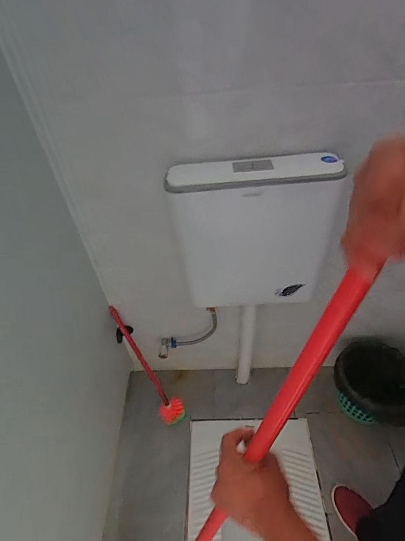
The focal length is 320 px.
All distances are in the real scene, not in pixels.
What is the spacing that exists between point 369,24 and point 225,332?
104.4 cm

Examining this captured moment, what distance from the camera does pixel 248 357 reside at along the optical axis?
4.478 ft

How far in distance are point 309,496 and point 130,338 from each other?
0.81m

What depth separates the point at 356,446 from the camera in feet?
4.10

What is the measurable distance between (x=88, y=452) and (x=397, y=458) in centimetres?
119.5

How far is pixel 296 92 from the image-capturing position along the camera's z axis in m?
0.66

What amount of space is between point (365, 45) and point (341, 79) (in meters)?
0.06

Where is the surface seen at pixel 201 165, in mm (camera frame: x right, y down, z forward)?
(-2, -233, 705)

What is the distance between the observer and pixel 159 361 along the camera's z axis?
126.5 centimetres

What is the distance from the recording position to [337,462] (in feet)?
4.08

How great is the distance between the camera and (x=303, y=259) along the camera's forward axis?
0.79 m

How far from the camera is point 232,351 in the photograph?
53.25 inches

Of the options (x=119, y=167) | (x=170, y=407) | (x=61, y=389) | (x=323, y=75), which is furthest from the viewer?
(x=61, y=389)

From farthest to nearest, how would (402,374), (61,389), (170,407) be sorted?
1. (61,389)
2. (170,407)
3. (402,374)

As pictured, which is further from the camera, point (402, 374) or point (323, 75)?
point (402, 374)

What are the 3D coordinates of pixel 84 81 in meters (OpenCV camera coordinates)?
(-0.218, -0.349, 0.588)

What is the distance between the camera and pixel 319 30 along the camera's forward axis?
1.772ft

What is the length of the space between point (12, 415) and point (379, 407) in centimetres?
137.0

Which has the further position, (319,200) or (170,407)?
(170,407)

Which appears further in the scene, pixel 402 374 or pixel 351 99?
pixel 402 374

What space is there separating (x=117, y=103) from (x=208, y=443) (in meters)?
1.15

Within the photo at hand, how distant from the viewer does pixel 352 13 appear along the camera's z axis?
1.723 feet

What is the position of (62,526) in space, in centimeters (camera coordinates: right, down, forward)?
(-49.2, 90.0, 111.7)
